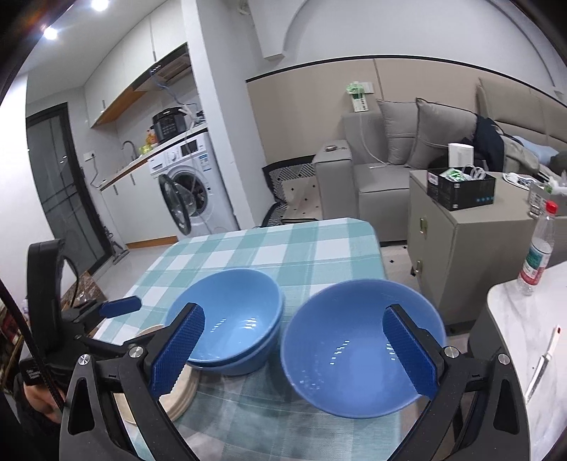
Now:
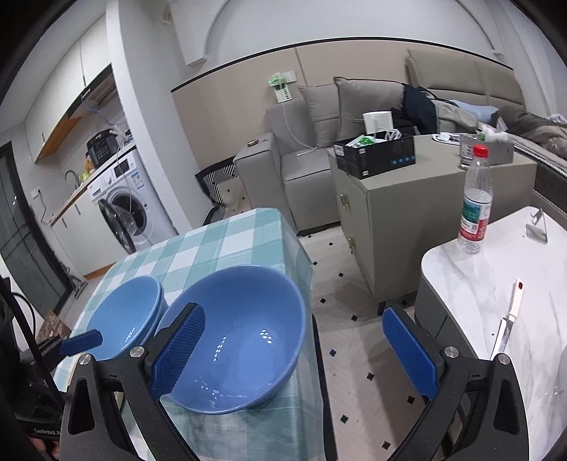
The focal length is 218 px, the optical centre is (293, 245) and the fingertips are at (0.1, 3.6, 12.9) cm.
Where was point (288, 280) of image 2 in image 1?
[427, 299]
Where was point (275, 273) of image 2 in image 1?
[412, 292]
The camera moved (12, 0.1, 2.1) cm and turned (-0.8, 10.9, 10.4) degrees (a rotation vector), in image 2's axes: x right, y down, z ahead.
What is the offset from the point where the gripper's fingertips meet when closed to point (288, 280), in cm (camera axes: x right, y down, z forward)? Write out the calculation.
In image 1: (427, 299)
Lens distortion: too large to triangulate
Depth ≈ 20.9 cm
Right of the camera = (x − centre x) × depth / focal length = (288 − 293) × 20.9 / 218 = -0.5 cm
Down from the camera = (y − centre y) × depth / focal length = (280 − 245) × 20.9 / 218 = 3.4 cm
From the fingertips = (right, down, depth) − fingertips = (-0.5, 3.4, 20.9) − (0.1, 3.6, 12.9) = (-0.6, -0.2, 8.0) cm
Between the fingers? no
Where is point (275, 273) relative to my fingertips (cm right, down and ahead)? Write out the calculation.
In image 1: (412, 292)
Lens distortion: too large to triangulate
Depth ≈ 22.4 cm
Right of the camera = (x − centre x) × depth / focal length = (275 − 293) × 22.4 / 218 = -1.8 cm
Down from the camera = (y − centre y) × depth / focal length = (273 − 245) × 22.4 / 218 = 2.9 cm
From the fingertips = (right, down, depth) − fingertips = (-1.8, 2.9, 22.4) − (0.1, 3.6, 12.9) = (-1.9, -0.7, 9.5) cm
Between the fingers? no
